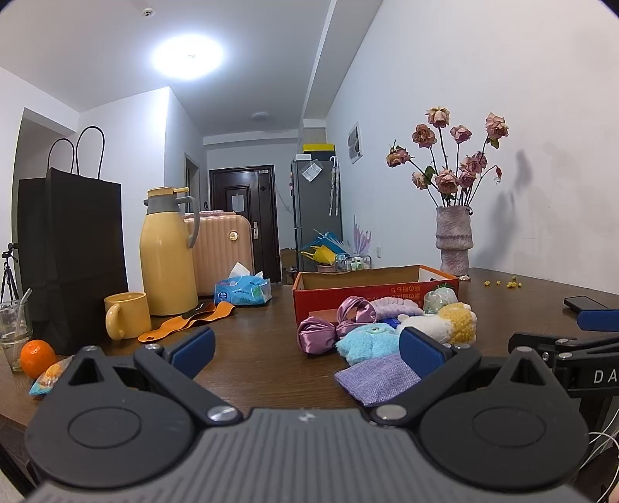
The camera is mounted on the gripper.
distance from the surface at (476, 128) to the surface at (166, 167): 2.961 m
camera depth of the surface at (121, 70): 2.022 m
the surface at (442, 319) to the surface at (164, 387) dist: 0.377 m
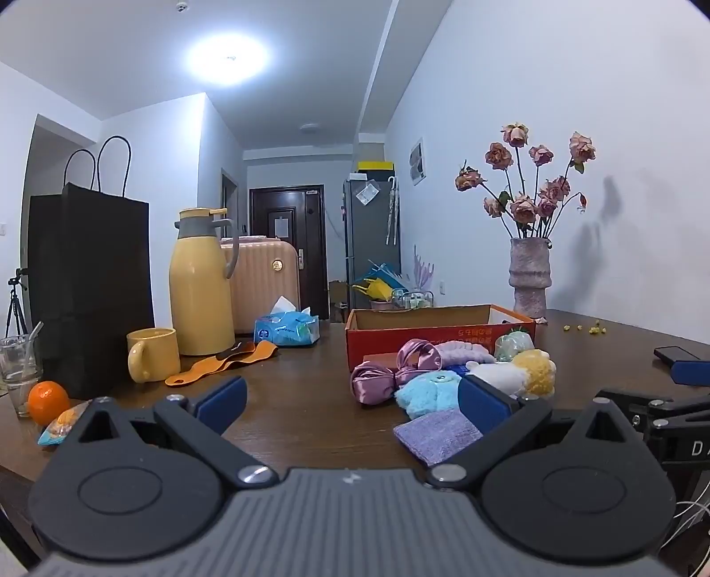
distance from the surface at (312, 338) to the surface at (431, 179): 2.002 m
camera depth of the surface at (523, 206): 0.735 m
the surface at (431, 197) to the surface at (523, 206) dist: 1.732 m
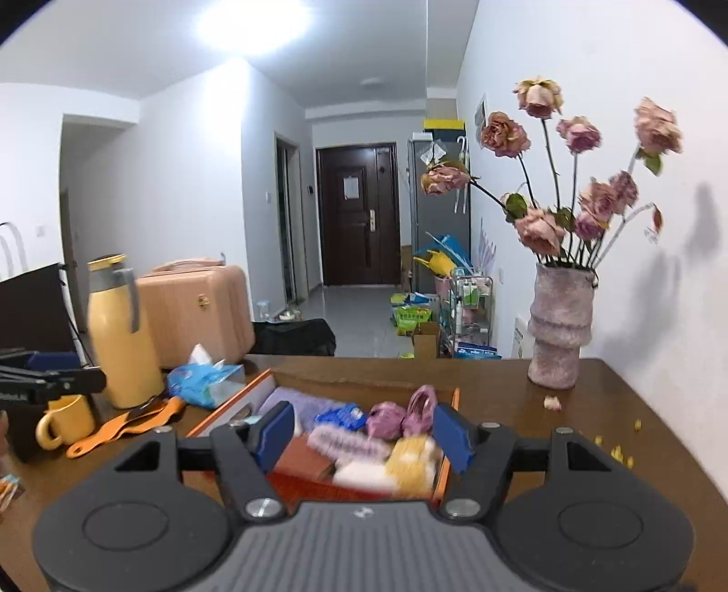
distance from the surface at (156, 284) to the surface at (554, 457): 0.802 m
camera depth of the surface at (156, 284): 0.662 m
the surface at (200, 365) to the surface at (124, 116) dist: 3.623 m
